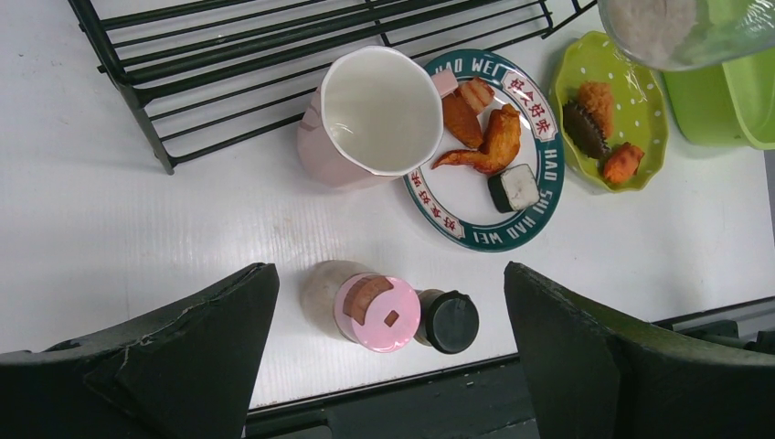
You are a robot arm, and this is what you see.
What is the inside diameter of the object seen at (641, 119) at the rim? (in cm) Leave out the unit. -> 18.4
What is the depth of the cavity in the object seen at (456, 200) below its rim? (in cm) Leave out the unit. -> 1.7
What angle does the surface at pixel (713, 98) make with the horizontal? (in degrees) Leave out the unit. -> 72
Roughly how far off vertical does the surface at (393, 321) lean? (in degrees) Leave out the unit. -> 88
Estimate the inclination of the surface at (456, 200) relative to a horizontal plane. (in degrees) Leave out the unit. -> 4
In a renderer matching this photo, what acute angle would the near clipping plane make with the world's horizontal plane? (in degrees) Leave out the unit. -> 24
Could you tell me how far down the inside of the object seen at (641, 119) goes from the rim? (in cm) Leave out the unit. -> 1.6
